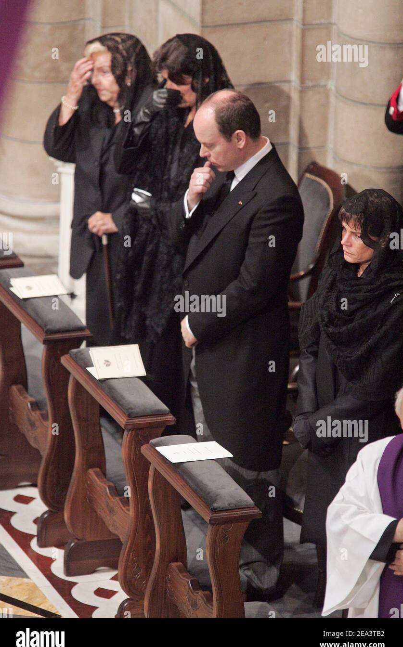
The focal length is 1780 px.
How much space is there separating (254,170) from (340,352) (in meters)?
1.20

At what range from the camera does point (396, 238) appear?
595 cm

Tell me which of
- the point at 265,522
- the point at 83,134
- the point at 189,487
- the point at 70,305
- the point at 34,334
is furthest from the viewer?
the point at 70,305

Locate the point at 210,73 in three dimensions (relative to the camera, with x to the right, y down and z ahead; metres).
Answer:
(0.04, -1.20, 8.58)

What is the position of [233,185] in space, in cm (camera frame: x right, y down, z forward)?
(13, -57, 737)

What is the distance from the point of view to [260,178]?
7.15 meters

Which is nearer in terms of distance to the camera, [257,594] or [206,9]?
[257,594]

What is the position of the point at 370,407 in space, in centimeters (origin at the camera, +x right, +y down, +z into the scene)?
(60, 30, 628)

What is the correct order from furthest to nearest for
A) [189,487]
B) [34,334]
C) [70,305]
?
1. [70,305]
2. [34,334]
3. [189,487]

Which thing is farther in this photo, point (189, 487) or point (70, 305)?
point (70, 305)

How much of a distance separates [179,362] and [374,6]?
2.13 metres

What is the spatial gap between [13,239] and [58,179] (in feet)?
3.62

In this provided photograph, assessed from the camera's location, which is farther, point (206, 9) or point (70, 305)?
point (70, 305)

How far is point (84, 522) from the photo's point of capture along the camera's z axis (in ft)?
26.8

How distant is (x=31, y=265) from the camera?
15320mm

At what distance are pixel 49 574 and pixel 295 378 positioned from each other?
2.29m

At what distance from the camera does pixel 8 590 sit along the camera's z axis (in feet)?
25.8

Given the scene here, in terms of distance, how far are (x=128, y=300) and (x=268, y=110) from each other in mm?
1775

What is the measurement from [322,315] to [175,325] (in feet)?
9.01

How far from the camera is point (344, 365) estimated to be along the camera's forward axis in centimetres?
623

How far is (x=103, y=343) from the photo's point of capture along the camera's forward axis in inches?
418

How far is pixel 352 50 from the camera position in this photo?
9660 millimetres

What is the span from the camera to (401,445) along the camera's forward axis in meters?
4.94
